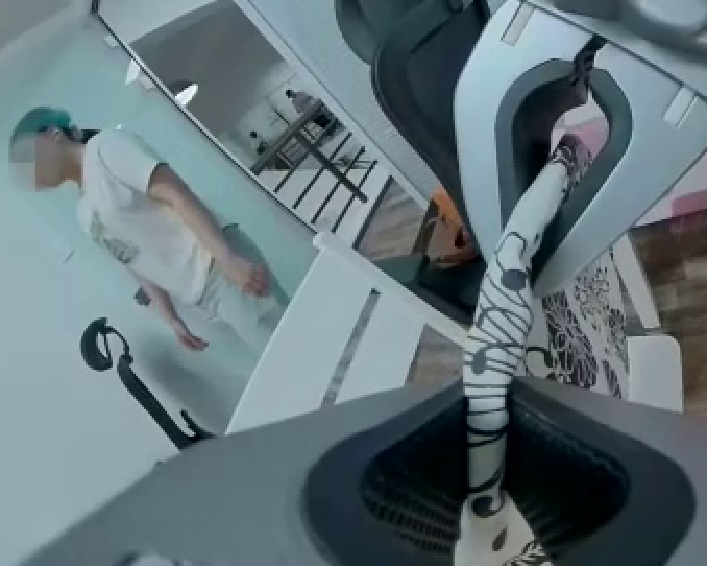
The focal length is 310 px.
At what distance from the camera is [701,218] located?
0.599 m

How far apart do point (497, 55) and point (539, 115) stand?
0.096 ft

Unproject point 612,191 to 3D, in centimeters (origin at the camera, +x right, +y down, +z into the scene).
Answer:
(8.2, -2.9, 7.5)

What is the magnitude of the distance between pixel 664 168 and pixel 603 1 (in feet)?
0.190

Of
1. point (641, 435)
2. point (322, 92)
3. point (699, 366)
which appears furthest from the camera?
point (322, 92)

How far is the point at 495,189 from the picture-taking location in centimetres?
10.7

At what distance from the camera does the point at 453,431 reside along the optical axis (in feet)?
0.290

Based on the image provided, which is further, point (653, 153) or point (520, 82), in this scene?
point (520, 82)

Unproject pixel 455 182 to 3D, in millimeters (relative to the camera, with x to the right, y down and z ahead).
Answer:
(157, -161, 468)

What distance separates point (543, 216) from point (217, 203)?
6.476 feet

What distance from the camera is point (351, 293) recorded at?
0.510 metres

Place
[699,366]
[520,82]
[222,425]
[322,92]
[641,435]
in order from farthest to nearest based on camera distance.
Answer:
[222,425]
[322,92]
[699,366]
[520,82]
[641,435]

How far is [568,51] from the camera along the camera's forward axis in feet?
0.224

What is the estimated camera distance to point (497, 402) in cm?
8.9

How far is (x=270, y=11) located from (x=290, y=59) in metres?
0.195

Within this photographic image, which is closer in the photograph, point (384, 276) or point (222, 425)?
point (384, 276)

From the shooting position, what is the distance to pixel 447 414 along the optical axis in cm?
8.7

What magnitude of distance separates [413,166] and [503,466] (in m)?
1.283

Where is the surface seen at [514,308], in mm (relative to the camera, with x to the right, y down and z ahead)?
(50, 10, 93)

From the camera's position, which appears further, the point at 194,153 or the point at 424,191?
the point at 194,153

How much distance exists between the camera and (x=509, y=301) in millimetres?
93

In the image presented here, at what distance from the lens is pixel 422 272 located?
0.661 meters
